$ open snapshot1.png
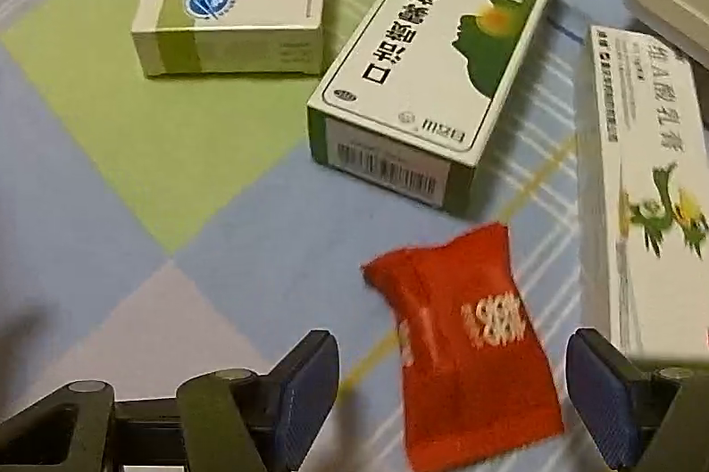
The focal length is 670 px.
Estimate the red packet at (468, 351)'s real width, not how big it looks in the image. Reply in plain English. Best guess: 4 centimeters.
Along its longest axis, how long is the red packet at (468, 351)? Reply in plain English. 7 centimeters.
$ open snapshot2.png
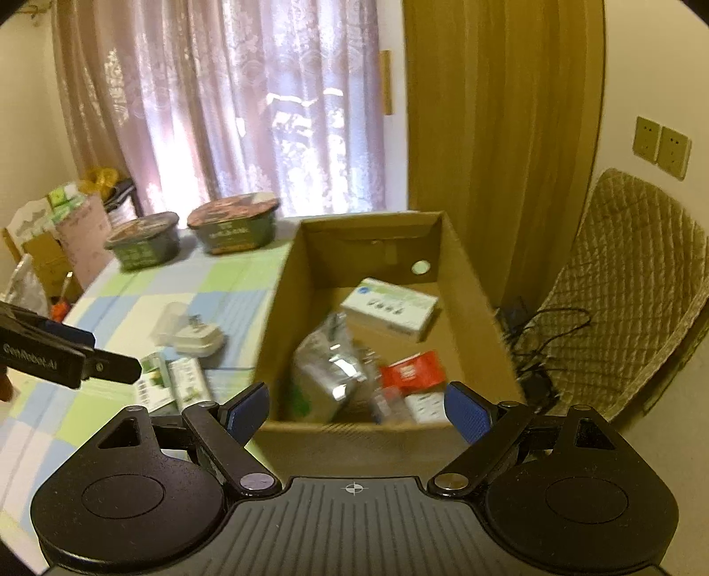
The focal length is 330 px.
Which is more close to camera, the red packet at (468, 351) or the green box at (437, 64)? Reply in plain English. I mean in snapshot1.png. It's the red packet.
